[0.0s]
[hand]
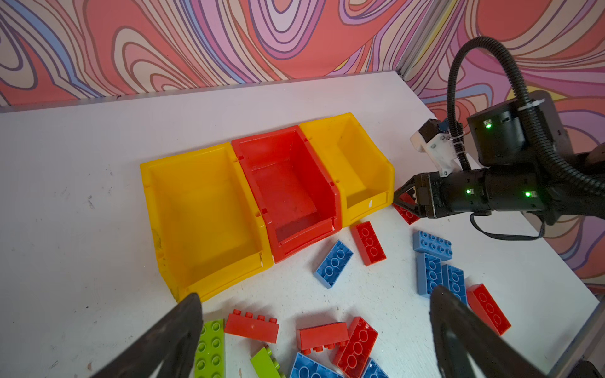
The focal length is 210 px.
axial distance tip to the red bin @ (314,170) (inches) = 10
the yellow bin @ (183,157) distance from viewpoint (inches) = 12
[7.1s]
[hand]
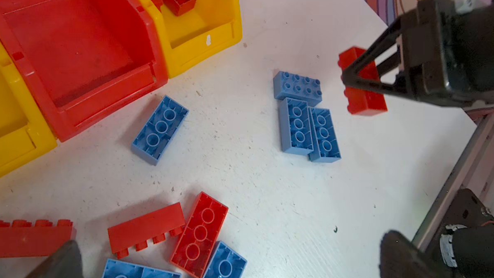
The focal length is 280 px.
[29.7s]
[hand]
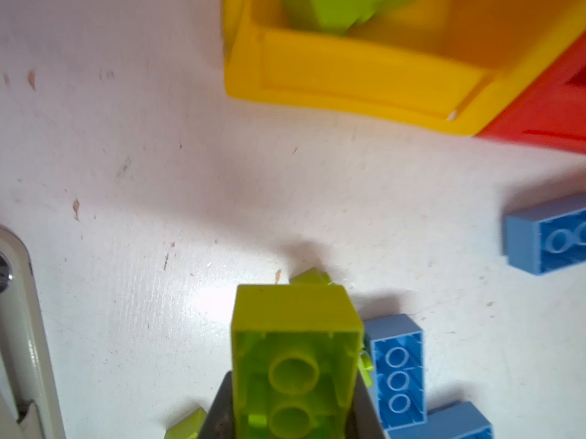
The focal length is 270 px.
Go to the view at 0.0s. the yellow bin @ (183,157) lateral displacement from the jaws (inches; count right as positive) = -7
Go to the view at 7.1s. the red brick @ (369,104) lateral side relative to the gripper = right
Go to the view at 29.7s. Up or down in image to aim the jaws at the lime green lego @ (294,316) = up
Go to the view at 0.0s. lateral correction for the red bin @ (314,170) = right
